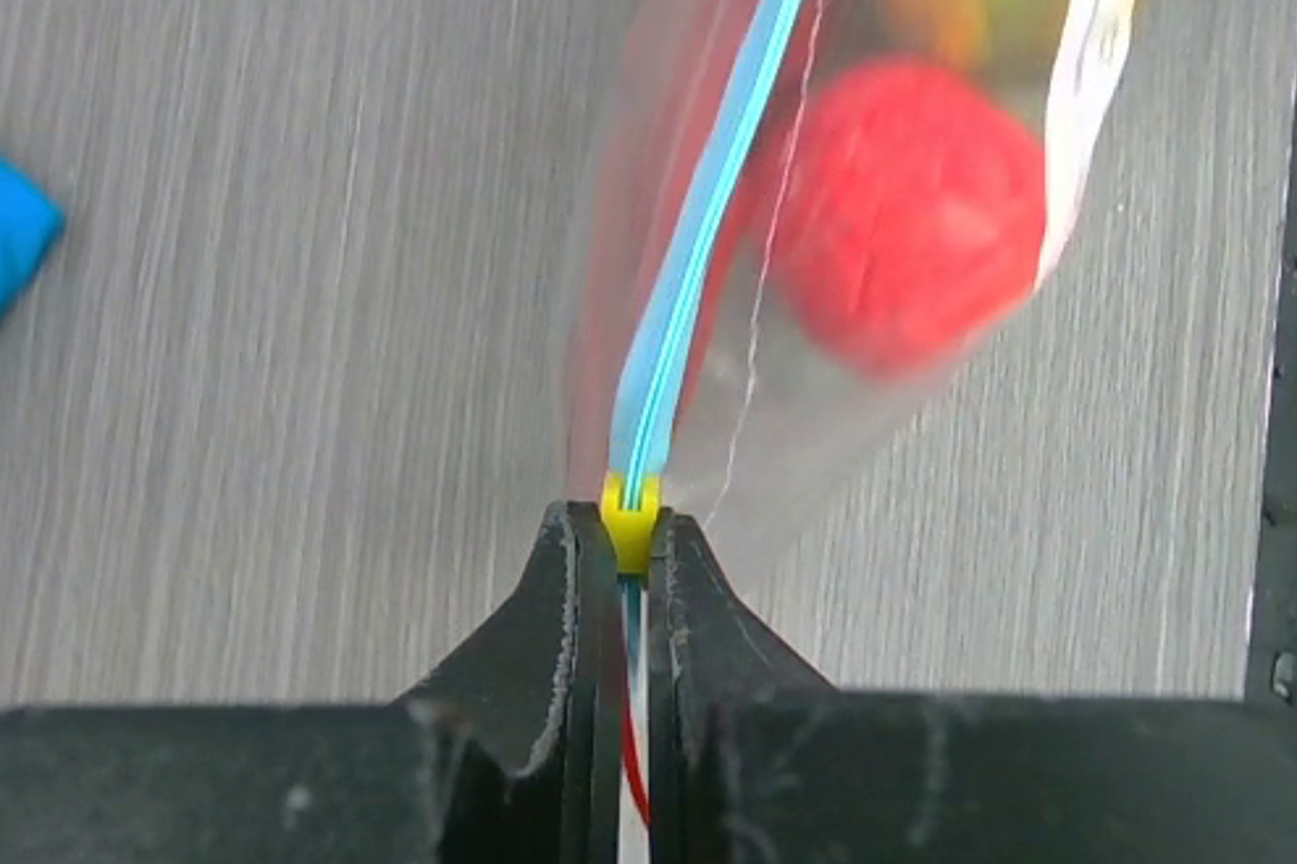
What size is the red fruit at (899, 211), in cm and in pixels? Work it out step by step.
True size ≈ 5.9 cm
Endpoints: (784, 300), (1015, 123)
Apparent size = √((1015 - 784)² + (300 - 123)²) = 291 px
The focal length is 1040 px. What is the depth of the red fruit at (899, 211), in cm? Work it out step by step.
Distance from the camera = focal length × true size / apparent size = 1040 × 5.9 / 291 = 21.1 cm
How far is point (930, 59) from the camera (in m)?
0.215
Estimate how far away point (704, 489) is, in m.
0.350
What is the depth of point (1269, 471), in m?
0.362
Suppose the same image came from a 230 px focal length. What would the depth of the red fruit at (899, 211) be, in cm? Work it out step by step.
Distance from the camera = focal length × true size / apparent size = 230 × 5.9 / 291 = 4.7 cm
